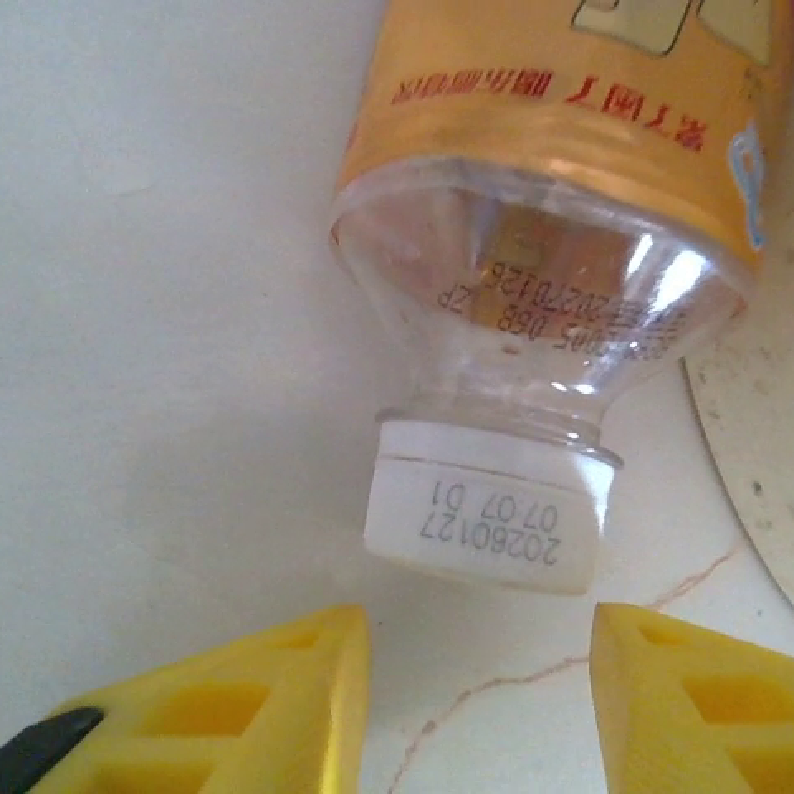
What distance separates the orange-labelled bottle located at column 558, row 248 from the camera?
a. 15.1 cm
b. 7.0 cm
b
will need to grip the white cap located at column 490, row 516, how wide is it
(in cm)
1.7 cm
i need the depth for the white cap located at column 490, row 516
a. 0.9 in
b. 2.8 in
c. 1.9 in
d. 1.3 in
b
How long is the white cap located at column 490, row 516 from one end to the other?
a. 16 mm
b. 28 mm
b
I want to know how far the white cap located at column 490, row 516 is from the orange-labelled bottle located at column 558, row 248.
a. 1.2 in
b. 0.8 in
a
